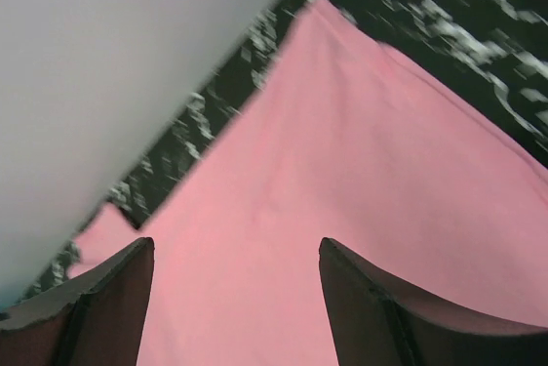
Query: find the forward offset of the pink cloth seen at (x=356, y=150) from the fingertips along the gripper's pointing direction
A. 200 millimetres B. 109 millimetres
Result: A.
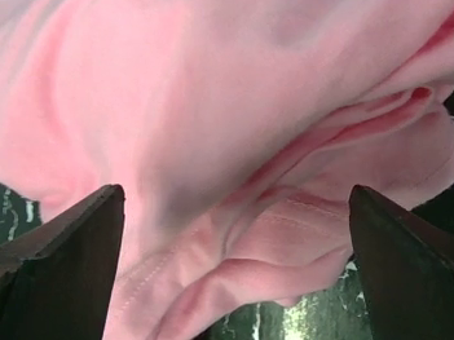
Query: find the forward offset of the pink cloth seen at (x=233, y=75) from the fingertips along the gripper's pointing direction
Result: 20 millimetres.
